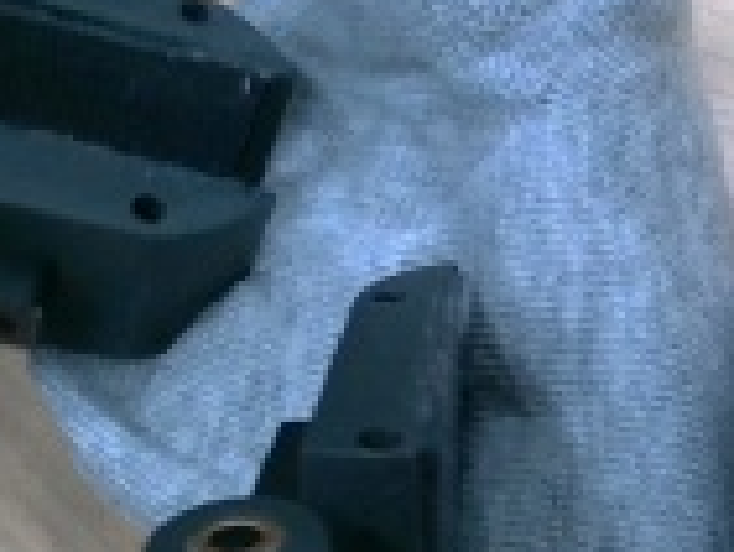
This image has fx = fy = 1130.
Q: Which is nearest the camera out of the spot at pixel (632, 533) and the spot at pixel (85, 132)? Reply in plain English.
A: Looking at the spot at pixel (632, 533) and the spot at pixel (85, 132), the camera sits closer to the spot at pixel (632, 533).
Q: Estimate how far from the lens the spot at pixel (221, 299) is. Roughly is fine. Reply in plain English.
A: The depth of the spot at pixel (221, 299) is 0.10 m.
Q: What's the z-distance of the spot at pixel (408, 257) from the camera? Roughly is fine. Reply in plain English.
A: From where the picture was taken, the spot at pixel (408, 257) is about 0.10 m away.
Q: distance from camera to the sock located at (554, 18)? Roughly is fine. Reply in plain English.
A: The distance from the camera to the sock located at (554, 18) comes out to 0.09 m.
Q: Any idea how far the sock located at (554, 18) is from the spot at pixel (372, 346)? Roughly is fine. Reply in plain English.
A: The distance separating the sock located at (554, 18) and the spot at pixel (372, 346) is roughly 0.03 m.
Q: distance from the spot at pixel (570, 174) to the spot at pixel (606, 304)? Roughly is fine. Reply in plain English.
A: The 3D distance between the spot at pixel (570, 174) and the spot at pixel (606, 304) comes to 0.01 m.
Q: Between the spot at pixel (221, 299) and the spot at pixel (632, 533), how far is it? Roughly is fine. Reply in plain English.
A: In the real scene, the spot at pixel (632, 533) and the spot at pixel (221, 299) are separated by 0.04 m, point to point.
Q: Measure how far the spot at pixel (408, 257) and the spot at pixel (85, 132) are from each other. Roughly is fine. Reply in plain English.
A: Straight-line distance, the spot at pixel (408, 257) to the spot at pixel (85, 132): 0.04 m.
